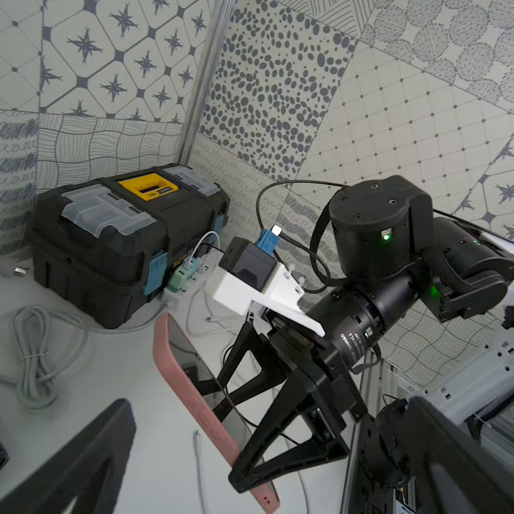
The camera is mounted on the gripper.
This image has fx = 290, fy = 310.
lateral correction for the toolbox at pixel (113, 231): left
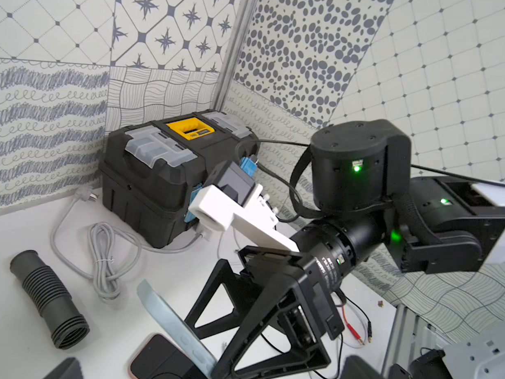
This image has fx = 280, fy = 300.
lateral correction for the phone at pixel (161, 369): left
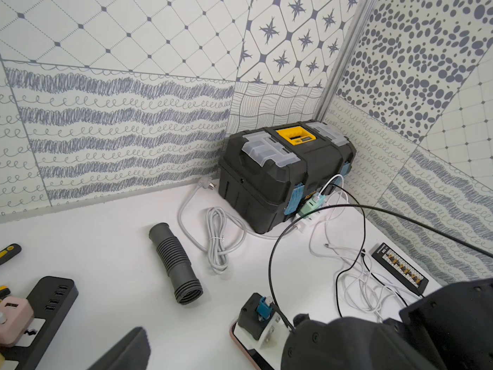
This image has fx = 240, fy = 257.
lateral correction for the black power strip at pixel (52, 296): left
